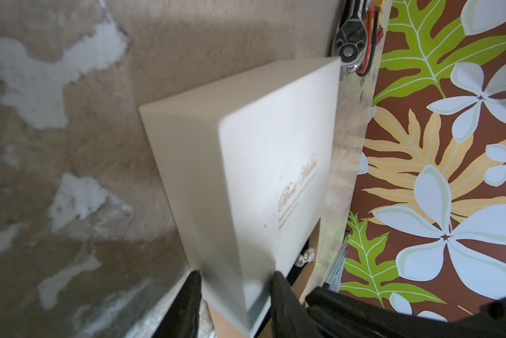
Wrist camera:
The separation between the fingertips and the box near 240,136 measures 7.0 centimetres.
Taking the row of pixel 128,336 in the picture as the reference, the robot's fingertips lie above it.
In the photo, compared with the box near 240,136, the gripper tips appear lower.
